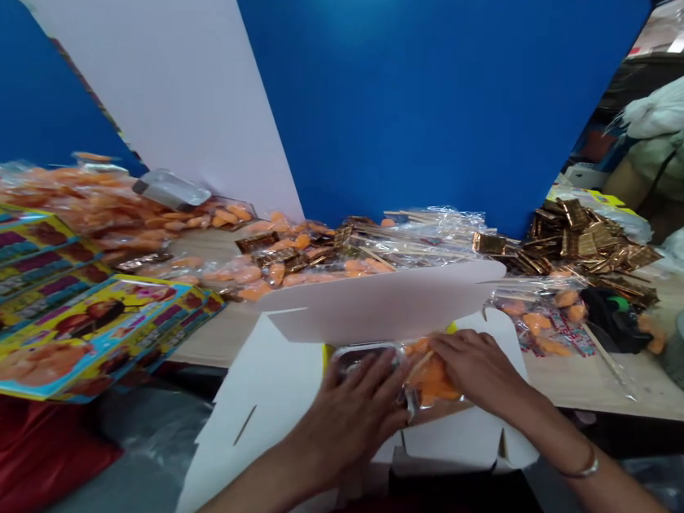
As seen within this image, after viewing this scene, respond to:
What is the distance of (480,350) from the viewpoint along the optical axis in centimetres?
28.9

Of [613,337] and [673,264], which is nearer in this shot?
[613,337]

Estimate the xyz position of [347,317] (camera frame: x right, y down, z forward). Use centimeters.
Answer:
(1.0, 10.1, 34.1)

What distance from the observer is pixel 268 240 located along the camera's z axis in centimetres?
73.6

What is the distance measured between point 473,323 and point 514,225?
368 millimetres

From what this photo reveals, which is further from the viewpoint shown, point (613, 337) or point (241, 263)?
point (241, 263)

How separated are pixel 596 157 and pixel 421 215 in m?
1.645

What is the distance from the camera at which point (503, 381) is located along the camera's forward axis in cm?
25.2

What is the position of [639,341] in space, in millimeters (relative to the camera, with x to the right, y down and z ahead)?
(518, 207, 329)

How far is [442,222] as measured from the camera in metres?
0.579

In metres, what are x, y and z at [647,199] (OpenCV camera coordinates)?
(1.402, -0.358, 0.833)

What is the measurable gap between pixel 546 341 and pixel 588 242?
348 millimetres

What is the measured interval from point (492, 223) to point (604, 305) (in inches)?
13.33

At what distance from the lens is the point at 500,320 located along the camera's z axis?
1.360 feet

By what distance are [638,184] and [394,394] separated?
5.218ft

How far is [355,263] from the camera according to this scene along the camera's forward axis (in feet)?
1.910

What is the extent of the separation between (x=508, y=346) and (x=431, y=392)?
16.9 centimetres

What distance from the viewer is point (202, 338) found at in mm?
532

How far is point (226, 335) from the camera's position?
528mm

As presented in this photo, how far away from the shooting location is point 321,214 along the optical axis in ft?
2.283
